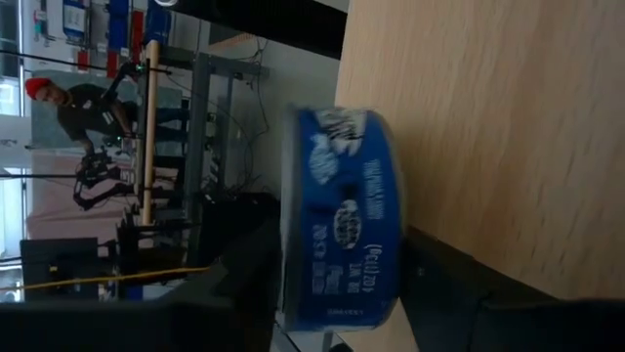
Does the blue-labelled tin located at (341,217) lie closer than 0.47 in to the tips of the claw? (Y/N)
N

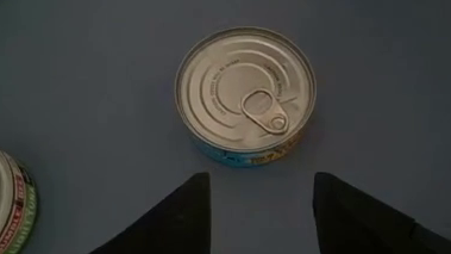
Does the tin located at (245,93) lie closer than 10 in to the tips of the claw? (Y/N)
Y

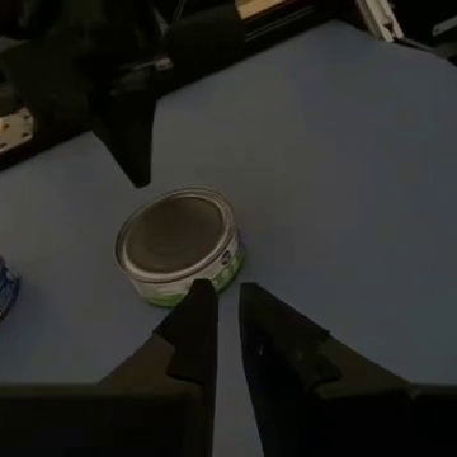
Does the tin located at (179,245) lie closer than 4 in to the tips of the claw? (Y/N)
N

